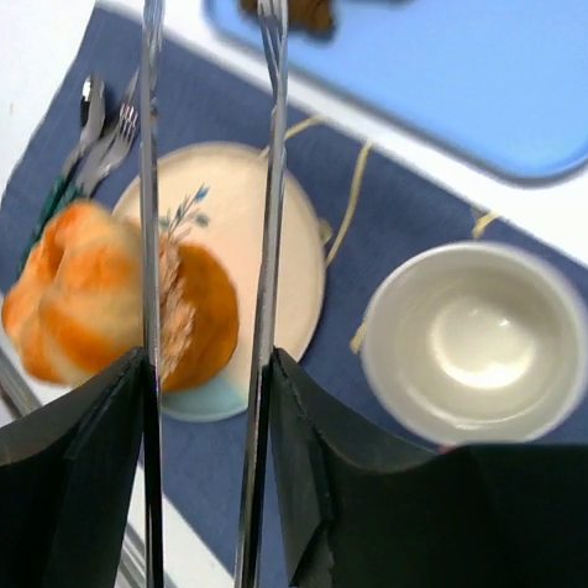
What lateral offset do the fingertips have to make up to be aligned with the blue tray at (513,83)?
Right by 0.168 m
What lateral offset do the fingertips have to make up to be aligned with the round glazed bun at (73,308)?
Left by 0.077 m
